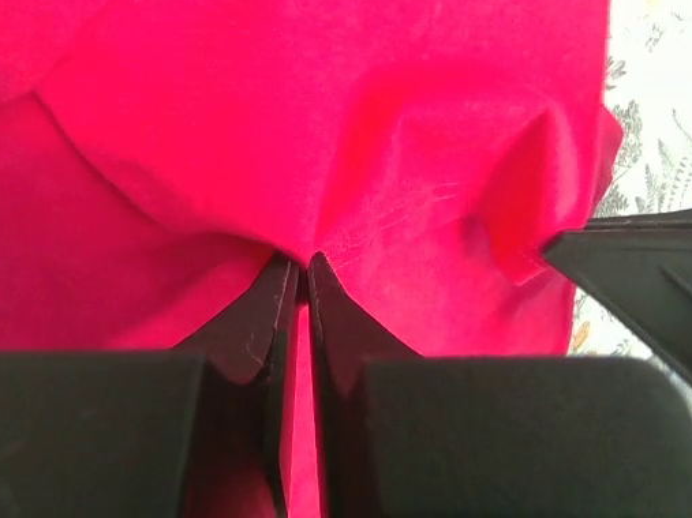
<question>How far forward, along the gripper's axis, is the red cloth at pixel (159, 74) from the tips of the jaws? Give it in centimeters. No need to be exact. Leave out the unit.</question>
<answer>2</answer>
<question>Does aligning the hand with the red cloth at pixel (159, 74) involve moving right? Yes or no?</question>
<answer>no</answer>
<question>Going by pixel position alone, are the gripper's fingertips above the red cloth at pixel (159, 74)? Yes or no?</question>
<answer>no</answer>
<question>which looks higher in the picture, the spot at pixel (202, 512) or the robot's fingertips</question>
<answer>the robot's fingertips</answer>
